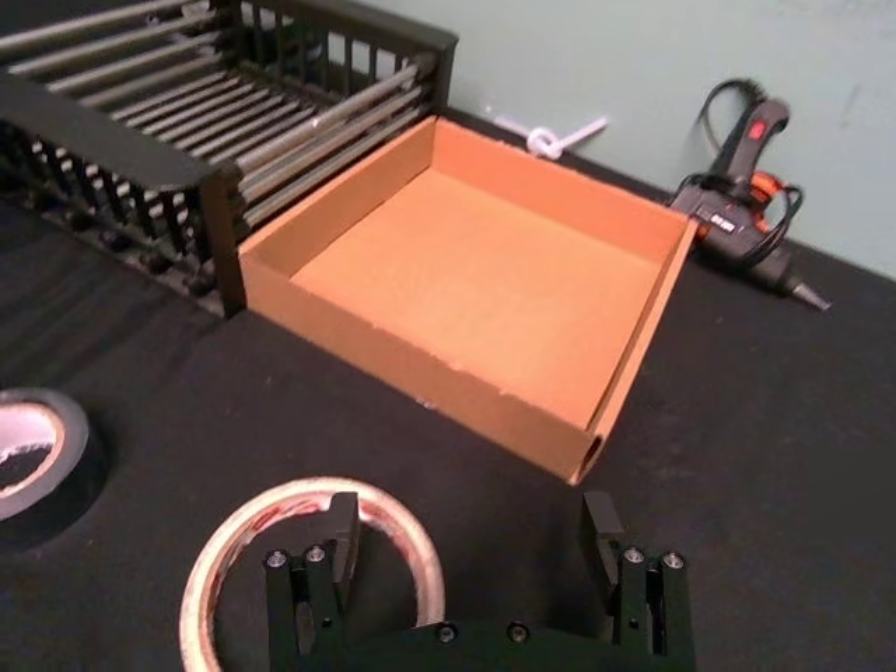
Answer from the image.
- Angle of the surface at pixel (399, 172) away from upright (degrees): 0
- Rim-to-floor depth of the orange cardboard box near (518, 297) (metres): 0.037
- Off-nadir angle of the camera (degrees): 44
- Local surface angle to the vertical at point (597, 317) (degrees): 89
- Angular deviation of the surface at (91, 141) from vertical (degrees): 89
